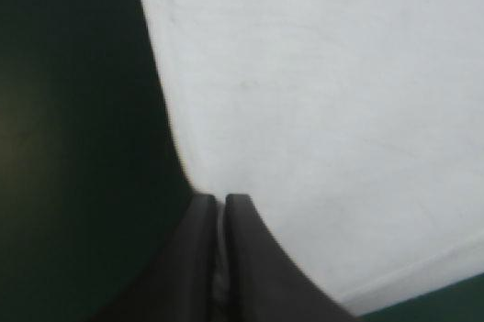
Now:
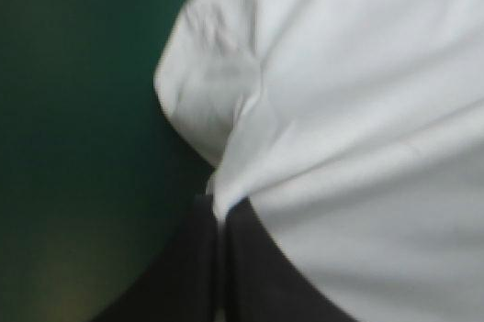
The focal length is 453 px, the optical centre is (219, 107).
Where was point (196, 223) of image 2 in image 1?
on the gripper
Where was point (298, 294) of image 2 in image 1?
on the gripper
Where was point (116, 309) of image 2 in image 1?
on the gripper
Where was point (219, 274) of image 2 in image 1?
on the gripper
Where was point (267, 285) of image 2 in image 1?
on the gripper
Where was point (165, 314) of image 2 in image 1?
on the gripper
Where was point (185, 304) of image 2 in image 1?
on the gripper
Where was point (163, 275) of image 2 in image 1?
on the gripper
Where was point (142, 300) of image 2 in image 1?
on the gripper
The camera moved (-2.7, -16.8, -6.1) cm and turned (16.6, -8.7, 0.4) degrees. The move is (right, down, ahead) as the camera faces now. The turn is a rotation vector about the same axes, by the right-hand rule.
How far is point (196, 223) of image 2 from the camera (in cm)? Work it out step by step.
In image 1: it moves with the camera, so can't triangulate
Depth ≈ 9.8 cm
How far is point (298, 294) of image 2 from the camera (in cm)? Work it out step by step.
In image 1: it moves with the camera, so can't triangulate
Depth ≈ 7.3 cm
